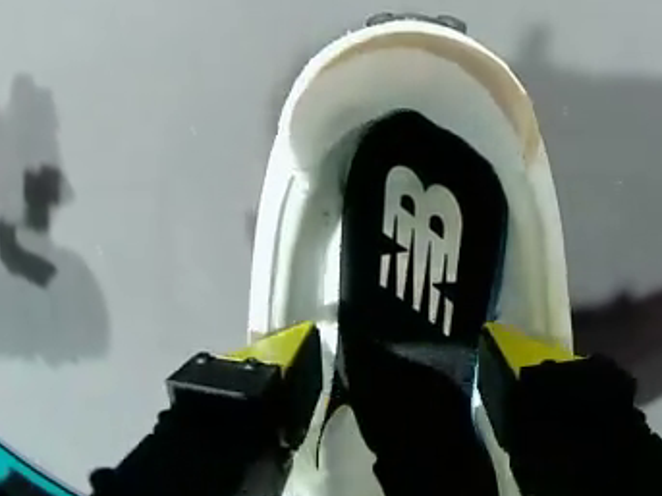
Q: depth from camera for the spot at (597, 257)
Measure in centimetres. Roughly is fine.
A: about 17 centimetres
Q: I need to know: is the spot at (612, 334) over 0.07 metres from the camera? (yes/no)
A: yes
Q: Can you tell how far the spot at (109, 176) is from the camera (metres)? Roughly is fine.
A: about 0.21 metres
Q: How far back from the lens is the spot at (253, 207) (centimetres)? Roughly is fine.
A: about 19 centimetres
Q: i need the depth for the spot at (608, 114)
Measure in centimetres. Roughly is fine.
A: about 15 centimetres
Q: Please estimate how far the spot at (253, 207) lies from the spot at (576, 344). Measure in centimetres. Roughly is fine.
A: about 17 centimetres
